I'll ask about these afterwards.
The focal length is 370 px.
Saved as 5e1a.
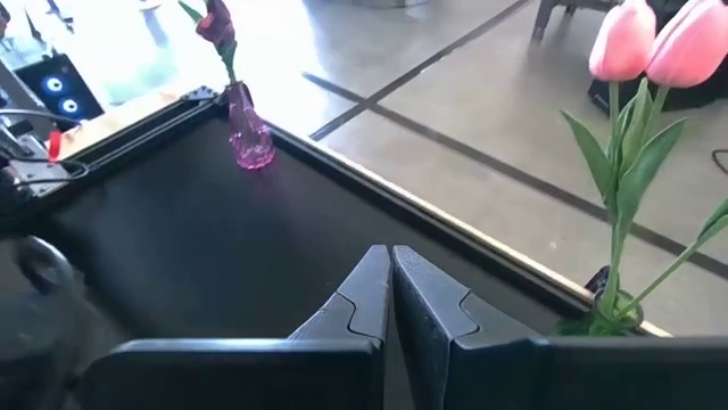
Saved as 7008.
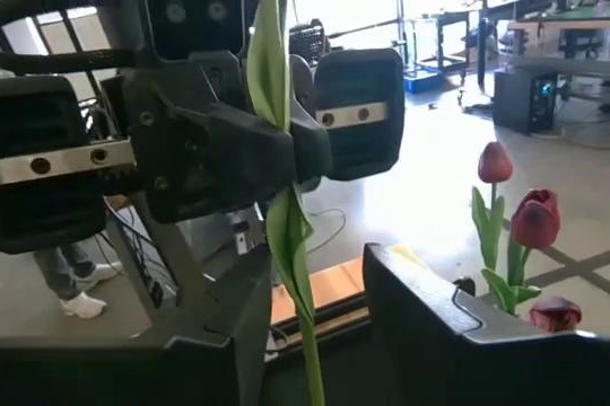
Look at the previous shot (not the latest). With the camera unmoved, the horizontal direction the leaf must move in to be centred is left.
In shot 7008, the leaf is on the right.
